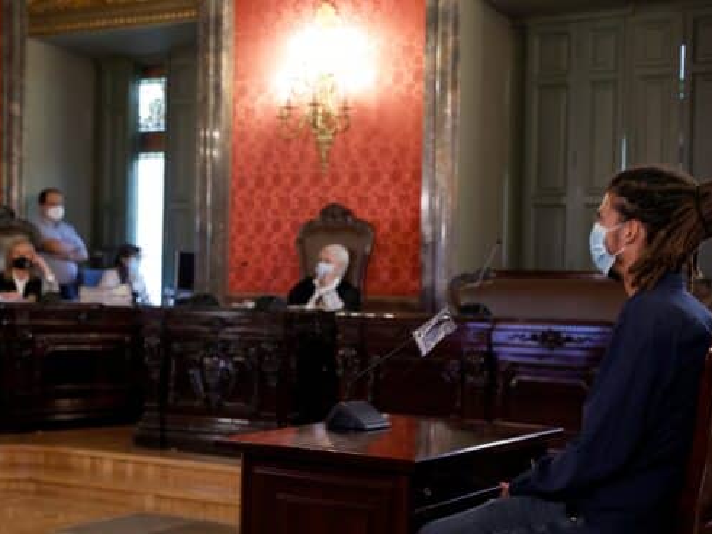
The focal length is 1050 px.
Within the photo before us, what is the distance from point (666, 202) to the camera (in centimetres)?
207

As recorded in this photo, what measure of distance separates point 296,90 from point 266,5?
2.50ft

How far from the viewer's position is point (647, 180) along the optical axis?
2.09 m

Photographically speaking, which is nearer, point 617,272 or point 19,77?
point 617,272

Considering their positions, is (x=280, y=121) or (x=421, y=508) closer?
(x=421, y=508)

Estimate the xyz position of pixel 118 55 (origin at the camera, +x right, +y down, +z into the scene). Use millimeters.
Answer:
(-2341, -2077, 10369)

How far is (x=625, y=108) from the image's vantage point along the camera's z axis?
25.9 ft

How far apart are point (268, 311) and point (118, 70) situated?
17.6 ft

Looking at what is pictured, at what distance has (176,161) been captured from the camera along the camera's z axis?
10064mm

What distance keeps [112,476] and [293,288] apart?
2001 mm

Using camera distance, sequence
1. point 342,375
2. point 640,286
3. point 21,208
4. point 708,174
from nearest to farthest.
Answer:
point 640,286
point 342,375
point 708,174
point 21,208

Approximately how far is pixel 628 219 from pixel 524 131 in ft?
20.9

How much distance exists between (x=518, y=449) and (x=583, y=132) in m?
5.70

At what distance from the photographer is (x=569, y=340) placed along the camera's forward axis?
516 centimetres

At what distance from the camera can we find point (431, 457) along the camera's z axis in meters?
2.34

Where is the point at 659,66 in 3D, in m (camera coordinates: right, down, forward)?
(2.23, -1.48, 7.76)

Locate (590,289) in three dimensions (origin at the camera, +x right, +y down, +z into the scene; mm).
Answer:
(1383, 132, 6198)

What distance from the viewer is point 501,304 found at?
6.42 meters

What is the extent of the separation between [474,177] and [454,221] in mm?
501

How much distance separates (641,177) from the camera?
211 centimetres

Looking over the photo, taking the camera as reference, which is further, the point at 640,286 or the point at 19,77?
the point at 19,77

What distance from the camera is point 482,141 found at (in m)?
7.84

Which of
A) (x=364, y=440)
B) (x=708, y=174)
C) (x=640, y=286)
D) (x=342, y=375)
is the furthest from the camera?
(x=708, y=174)
